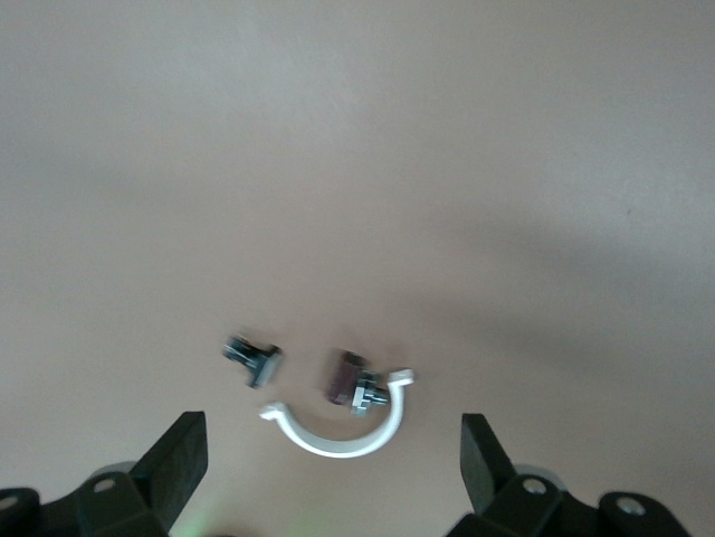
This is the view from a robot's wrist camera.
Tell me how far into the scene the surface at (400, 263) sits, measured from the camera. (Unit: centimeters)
Approximately 50.8 centimeters.
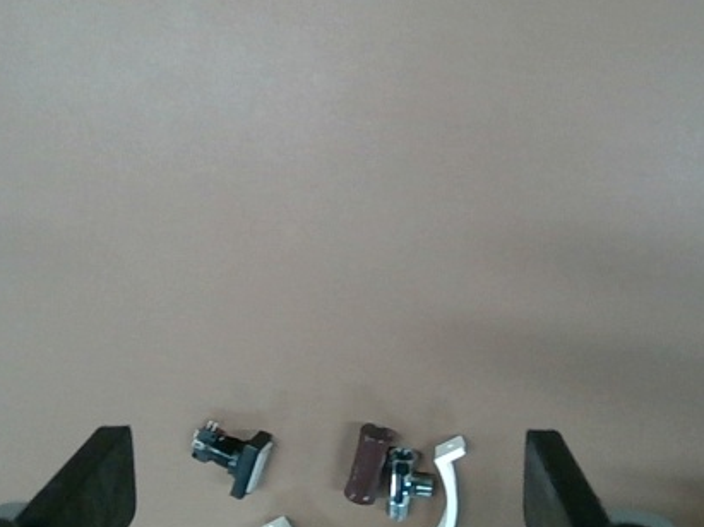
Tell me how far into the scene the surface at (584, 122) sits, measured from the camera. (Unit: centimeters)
Approximately 53.1 centimeters.
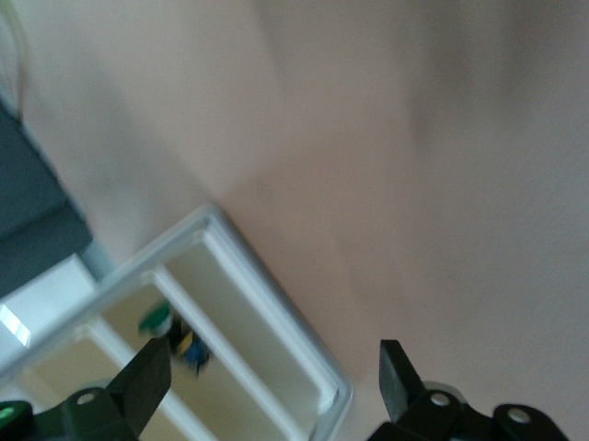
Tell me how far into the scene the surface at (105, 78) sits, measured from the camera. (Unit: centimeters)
Approximately 36.5 centimeters.
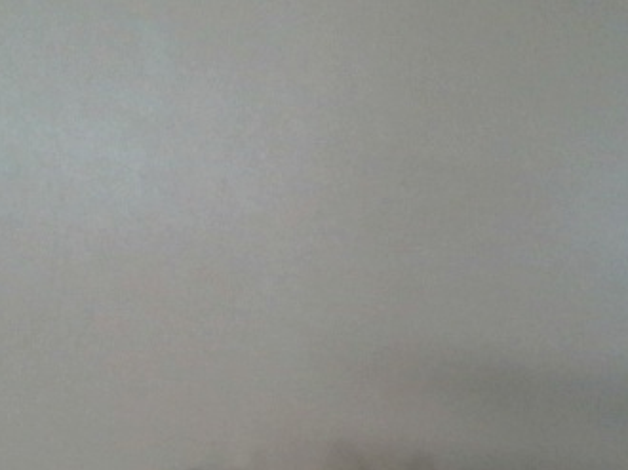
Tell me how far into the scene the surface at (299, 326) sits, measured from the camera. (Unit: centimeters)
Approximately 61.2 centimeters.
